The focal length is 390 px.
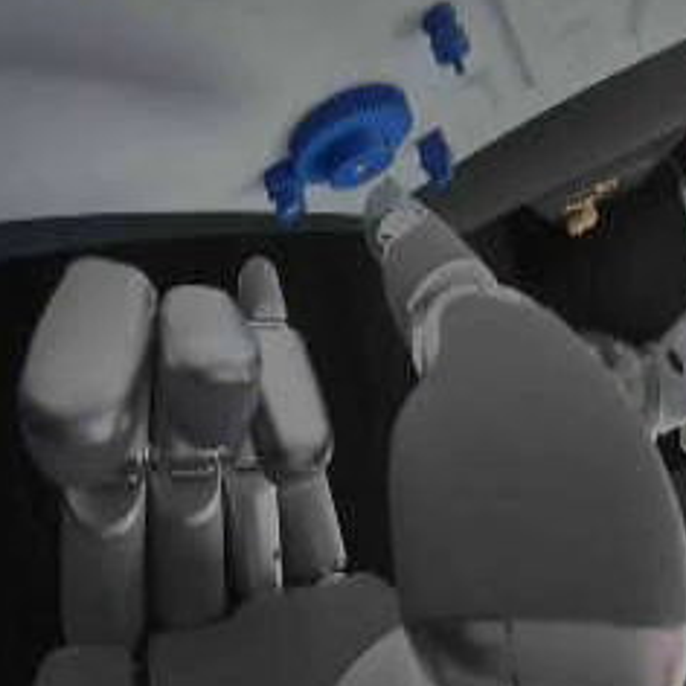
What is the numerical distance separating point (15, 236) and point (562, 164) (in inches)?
21.28

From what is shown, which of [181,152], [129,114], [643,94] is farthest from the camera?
[643,94]

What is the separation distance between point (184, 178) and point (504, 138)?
250 mm

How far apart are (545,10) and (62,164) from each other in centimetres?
19.3

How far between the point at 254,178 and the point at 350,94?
0.220 ft

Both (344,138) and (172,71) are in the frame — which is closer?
(172,71)

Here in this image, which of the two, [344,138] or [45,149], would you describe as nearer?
[45,149]

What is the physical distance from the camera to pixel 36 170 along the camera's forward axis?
11.0cm

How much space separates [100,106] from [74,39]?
0.028 m

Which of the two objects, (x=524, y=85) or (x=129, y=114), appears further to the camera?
(x=524, y=85)

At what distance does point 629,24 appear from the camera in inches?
5.89

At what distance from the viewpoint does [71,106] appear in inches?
3.72

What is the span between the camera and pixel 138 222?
0.619 ft

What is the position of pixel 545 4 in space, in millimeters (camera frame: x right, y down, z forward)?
(81, -110, 124)

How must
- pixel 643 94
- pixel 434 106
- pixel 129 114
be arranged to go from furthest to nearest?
1. pixel 643 94
2. pixel 434 106
3. pixel 129 114

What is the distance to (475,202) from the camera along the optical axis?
1.574 feet

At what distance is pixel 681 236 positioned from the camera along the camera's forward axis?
5.736ft

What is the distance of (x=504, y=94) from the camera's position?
0.671 ft

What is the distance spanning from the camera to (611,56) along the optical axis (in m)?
0.184

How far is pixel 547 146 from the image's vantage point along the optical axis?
35.0 centimetres

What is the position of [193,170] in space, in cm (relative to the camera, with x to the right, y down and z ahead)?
(-6.8, -6.3, 16.4)

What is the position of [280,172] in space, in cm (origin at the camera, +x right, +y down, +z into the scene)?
(-3.1, -6.8, 18.8)

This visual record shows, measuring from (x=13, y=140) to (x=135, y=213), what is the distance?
84 millimetres
